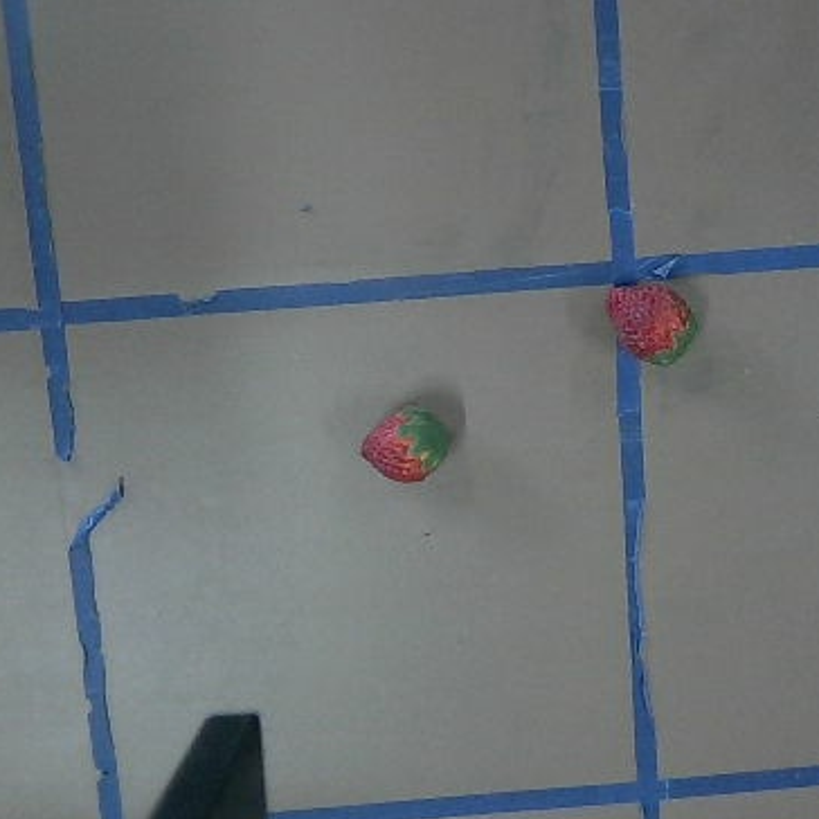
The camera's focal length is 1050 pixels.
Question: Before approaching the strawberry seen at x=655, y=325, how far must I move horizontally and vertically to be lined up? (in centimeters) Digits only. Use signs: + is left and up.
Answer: (-4.9, 4.3)

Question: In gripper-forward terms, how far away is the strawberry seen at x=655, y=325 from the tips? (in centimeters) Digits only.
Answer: 26.5

